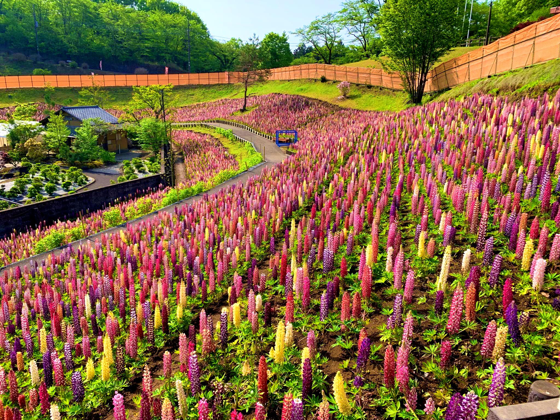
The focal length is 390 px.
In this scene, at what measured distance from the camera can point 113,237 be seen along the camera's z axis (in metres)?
15.7

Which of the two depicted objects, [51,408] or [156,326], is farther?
[156,326]

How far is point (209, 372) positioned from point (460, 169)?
9.26 meters

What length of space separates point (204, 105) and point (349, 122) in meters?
40.6

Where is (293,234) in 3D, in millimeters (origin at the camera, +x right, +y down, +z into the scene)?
(373, 668, 10609)

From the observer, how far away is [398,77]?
49.6 meters

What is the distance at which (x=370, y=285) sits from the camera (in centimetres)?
732

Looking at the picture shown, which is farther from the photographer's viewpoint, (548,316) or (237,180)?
(237,180)

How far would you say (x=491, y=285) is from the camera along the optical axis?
21.9 ft

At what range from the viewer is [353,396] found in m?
5.47

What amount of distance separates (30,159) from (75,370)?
142ft

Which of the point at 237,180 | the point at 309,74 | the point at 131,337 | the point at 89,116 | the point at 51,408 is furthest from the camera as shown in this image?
the point at 309,74

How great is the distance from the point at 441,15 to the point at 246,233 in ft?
113

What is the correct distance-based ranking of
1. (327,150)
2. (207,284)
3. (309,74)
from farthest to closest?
(309,74) > (327,150) > (207,284)

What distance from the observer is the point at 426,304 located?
6996 millimetres

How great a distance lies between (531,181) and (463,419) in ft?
24.3

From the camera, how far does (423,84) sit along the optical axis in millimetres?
40094

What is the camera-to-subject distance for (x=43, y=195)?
31.6 m

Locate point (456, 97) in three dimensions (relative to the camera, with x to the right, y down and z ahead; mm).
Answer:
(13167, -8401, 29266)

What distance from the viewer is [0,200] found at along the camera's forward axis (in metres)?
27.5

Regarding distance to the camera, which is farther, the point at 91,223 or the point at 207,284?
the point at 91,223

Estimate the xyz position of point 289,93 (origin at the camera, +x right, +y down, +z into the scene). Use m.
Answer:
(1.60, -19.16, 64.69)

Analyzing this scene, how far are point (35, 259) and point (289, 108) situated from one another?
4348 cm
